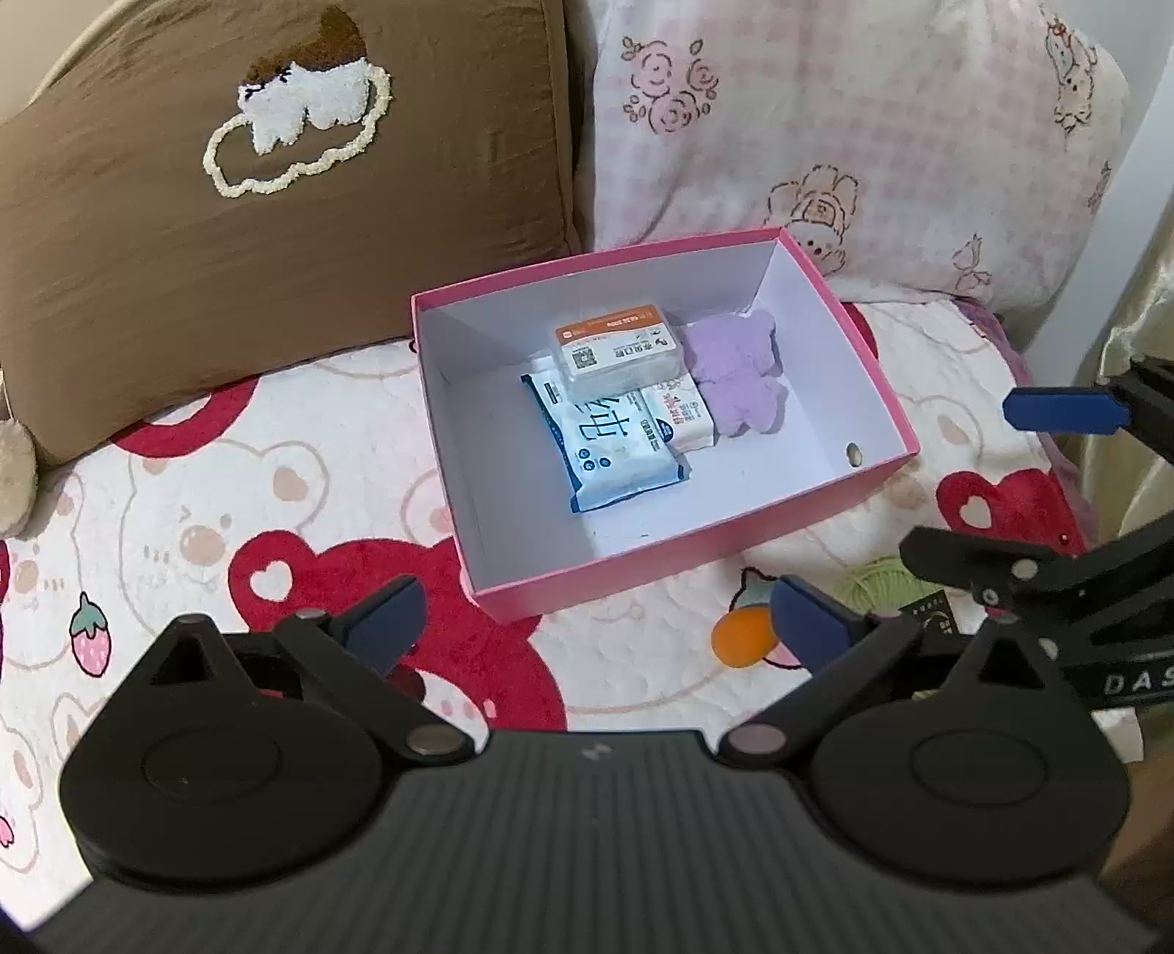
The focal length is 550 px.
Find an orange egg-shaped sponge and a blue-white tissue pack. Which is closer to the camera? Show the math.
Orange egg-shaped sponge: pixel (743, 637), depth ≈ 32.6 cm
Blue-white tissue pack: pixel (613, 448), depth ≈ 38.6 cm
Comparison: 32.6 < 38.6
Closer: orange egg-shaped sponge
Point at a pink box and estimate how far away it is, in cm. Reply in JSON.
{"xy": [532, 558], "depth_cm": 36.9}
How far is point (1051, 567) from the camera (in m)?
0.095
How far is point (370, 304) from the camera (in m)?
0.391
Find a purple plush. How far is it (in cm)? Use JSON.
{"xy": [727, 349], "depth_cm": 40.8}
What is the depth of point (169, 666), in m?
0.066
